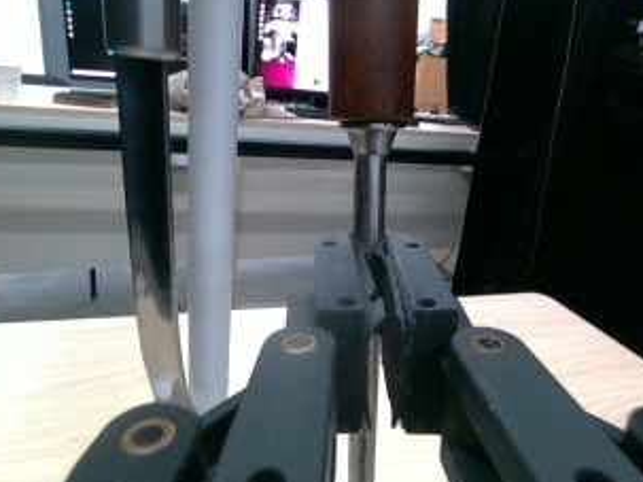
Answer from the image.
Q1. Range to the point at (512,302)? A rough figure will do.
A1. 66 cm.

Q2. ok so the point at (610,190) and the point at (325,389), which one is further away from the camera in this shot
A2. The point at (610,190).

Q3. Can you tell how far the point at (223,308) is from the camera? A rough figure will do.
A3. 20 cm.

